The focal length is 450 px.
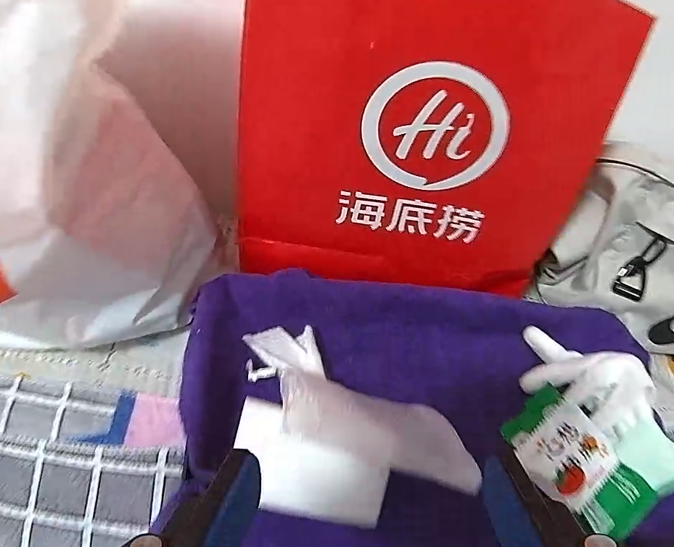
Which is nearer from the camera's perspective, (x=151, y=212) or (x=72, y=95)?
(x=72, y=95)

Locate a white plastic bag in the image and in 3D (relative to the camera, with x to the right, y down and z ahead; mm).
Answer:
[16, 131], at (-134, -65, 145)

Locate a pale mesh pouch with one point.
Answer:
[379,421]

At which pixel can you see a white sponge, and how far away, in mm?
[307, 479], 200 mm

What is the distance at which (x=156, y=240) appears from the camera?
25.7 cm

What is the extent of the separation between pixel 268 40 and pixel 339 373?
21.1 centimetres

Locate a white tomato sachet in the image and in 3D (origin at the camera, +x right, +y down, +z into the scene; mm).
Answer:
(561, 449), at (151, 115, 255)

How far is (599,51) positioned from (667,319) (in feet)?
0.84

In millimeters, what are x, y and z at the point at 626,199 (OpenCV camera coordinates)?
(225, -68, 297)

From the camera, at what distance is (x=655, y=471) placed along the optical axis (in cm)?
23.2

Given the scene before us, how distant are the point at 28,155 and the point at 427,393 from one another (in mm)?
275

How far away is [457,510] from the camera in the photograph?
9.18 inches

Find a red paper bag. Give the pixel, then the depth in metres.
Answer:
[423,117], 0.240 metres

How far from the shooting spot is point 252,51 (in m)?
0.22

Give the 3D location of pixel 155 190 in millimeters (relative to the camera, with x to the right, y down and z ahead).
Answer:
(-107, -52, 246)

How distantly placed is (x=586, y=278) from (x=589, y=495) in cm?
18.8

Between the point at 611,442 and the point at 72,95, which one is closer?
the point at 72,95

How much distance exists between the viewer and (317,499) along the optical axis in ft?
0.65

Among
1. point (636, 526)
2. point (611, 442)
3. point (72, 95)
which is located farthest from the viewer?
point (611, 442)

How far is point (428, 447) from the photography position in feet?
0.71

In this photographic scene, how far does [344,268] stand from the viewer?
0.32 meters

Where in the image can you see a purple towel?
(415,341)

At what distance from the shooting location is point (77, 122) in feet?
0.56
